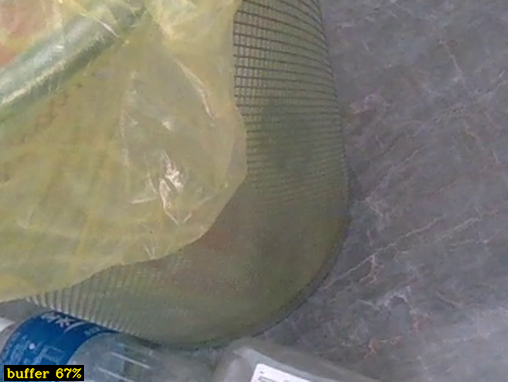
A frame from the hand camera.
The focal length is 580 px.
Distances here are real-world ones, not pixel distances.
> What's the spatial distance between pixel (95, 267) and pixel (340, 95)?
0.309 meters
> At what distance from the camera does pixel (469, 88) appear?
0.424 meters
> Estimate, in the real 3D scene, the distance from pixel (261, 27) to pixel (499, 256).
0.239 meters
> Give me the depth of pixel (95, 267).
0.190 meters
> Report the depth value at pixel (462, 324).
0.347 meters
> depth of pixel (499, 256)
0.360 meters
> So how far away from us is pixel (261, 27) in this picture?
0.207 meters
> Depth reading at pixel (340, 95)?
0.458 meters
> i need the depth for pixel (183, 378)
0.340 meters
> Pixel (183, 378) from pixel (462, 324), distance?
0.175 meters
